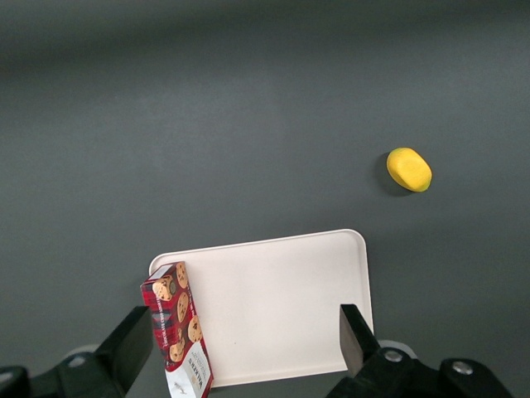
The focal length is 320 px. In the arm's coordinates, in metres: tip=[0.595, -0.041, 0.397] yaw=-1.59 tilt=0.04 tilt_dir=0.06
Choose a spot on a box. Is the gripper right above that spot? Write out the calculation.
Box: pixel (175, 319)
Spot straight below the gripper: (259, 206)
Error right in the image ≈ -0.135 m
Error up in the image ≈ -0.173 m
Image right, in the arm's axes = (cos(yaw), sin(yaw)) = (cos(-1.59), sin(-1.59)) = (-0.019, -1.000)
Image up, in the arm's axes = (-sin(yaw), cos(yaw)) = (1.000, -0.019)
Move = error right · image right + error up · image up = -0.135 · (-0.019, -1.000) + (-0.173) · (1.000, -0.019) = (-0.170, 0.138) m
Goal = tip + move = (0.595, -0.041) + (-0.170, 0.138) = (0.425, 0.097) m
Length of the move = √((-0.170)² + 0.138²) = 0.219 m
Lined up (within 0.02 m)? 0.219 ≥ 0.02, so no
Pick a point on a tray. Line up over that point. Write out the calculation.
Tray: pixel (274, 307)
Spot straight below the gripper: (259, 206)
Error right in the image ≈ 0.025 m
Error up in the image ≈ -0.183 m
Image right, in the arm's axes = (cos(yaw), sin(yaw)) = (cos(-1.59), sin(-1.59)) = (-0.019, -1.000)
Image up, in the arm's axes = (-sin(yaw), cos(yaw)) = (1.000, -0.019)
Move = error right · image right + error up · image up = 0.025 · (-0.019, -1.000) + (-0.183) · (1.000, -0.019) = (-0.183, -0.022) m
Goal = tip + move = (0.595, -0.041) + (-0.183, -0.022) = (0.412, -0.063) m
Length of the move = √((-0.183)² + (-0.022)²) = 0.184 m
Lined up already (within 0.02 m)? 0.184 ≥ 0.02, so no
